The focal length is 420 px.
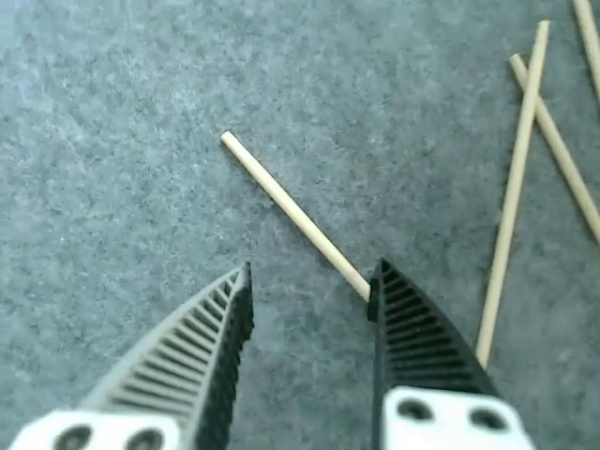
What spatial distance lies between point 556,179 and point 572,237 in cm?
3.0

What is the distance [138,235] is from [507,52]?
186 millimetres

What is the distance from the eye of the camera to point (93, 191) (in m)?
0.17

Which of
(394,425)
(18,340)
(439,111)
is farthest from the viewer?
(439,111)

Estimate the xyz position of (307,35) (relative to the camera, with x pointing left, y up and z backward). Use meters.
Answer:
(-0.003, 0.082, -0.181)

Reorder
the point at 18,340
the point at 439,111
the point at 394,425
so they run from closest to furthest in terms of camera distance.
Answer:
1. the point at 394,425
2. the point at 18,340
3. the point at 439,111

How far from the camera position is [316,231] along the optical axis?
18.1 cm

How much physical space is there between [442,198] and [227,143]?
9.9cm

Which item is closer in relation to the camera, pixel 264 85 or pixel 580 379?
pixel 264 85

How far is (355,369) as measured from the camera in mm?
187

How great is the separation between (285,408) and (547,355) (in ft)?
0.42

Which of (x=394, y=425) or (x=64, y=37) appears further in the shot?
(x=64, y=37)

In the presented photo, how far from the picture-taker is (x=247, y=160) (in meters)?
0.18

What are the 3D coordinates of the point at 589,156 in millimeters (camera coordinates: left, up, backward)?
(-143, 35, -209)

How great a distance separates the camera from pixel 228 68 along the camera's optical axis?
0.577 ft

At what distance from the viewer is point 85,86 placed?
0.17 metres

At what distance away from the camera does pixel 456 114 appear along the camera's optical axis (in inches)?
7.65

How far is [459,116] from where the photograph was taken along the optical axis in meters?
0.20

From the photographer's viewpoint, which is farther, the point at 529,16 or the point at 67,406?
the point at 529,16

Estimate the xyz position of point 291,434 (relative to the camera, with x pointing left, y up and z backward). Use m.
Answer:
(0.003, -0.089, -0.181)

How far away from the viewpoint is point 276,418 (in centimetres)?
18.0

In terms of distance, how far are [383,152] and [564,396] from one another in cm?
14.9

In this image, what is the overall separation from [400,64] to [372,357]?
5.15 inches
